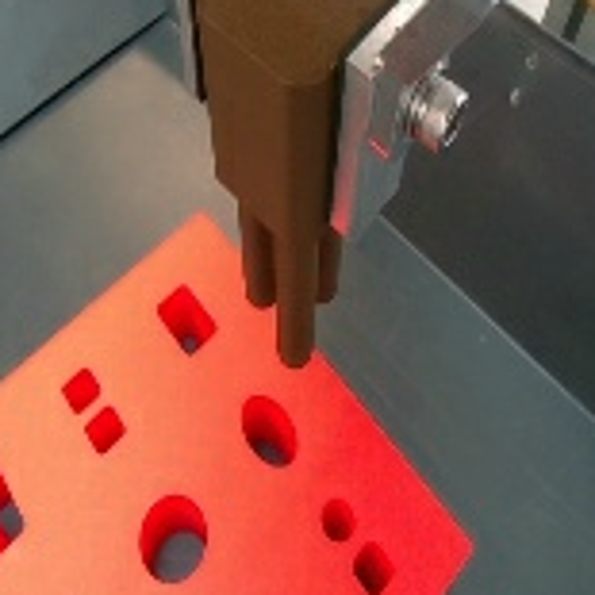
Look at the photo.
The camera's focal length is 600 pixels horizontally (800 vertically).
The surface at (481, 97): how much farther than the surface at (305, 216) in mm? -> approx. 232 millimetres
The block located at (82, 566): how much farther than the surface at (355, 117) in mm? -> approx. 191 millimetres
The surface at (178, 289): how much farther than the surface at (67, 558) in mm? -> approx. 73 millimetres
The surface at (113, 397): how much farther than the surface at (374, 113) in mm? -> approx. 233 millimetres
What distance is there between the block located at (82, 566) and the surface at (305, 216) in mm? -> approx. 235 millimetres
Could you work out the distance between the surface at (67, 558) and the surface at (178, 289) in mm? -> approx. 134 millimetres
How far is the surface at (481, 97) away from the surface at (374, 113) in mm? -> approx. 280 millimetres
